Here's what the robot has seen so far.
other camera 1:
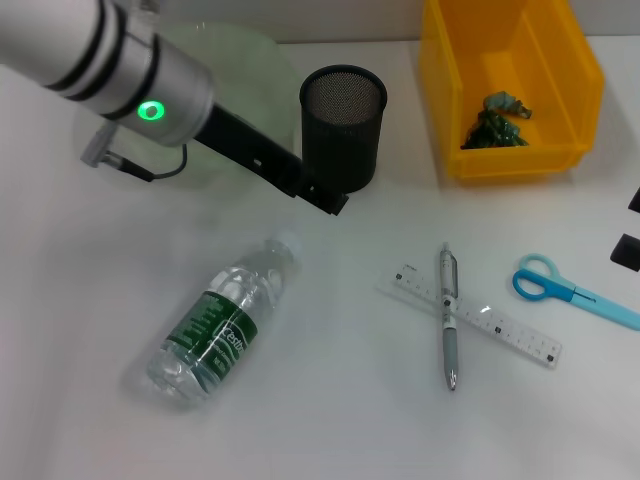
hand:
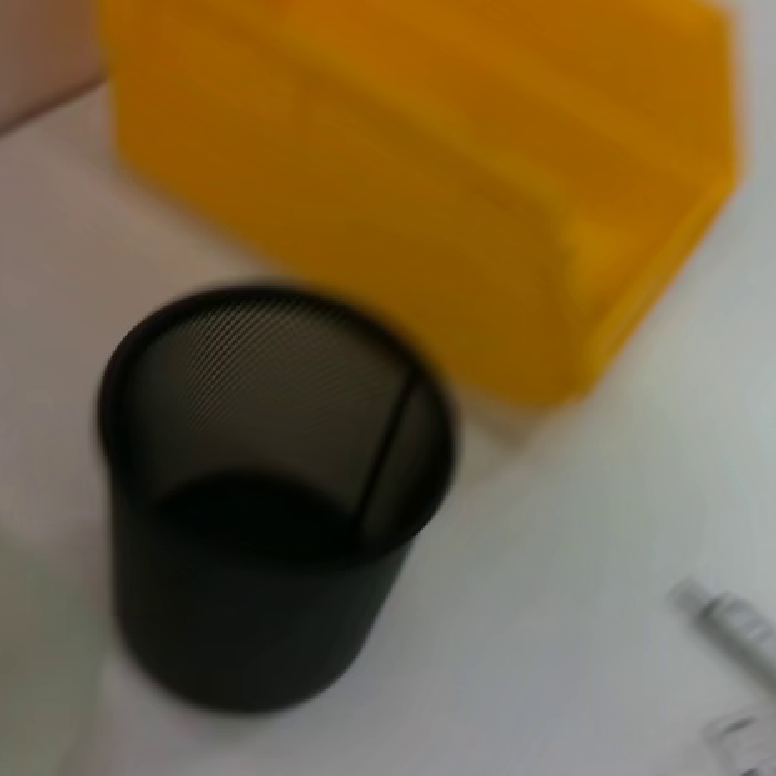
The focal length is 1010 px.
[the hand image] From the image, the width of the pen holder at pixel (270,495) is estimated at 8 centimeters.
